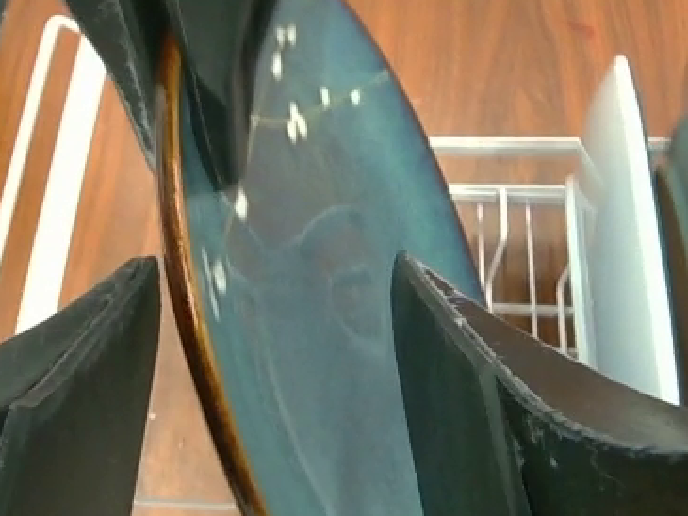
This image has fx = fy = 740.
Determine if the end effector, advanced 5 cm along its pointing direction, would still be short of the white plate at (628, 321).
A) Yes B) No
B) No
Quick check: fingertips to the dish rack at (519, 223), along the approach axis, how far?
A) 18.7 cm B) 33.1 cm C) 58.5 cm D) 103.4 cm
A) 18.7 cm
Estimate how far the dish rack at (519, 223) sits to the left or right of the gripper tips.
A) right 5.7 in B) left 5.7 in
A) right 5.7 in
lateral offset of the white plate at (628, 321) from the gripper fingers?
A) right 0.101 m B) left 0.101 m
A) right 0.101 m
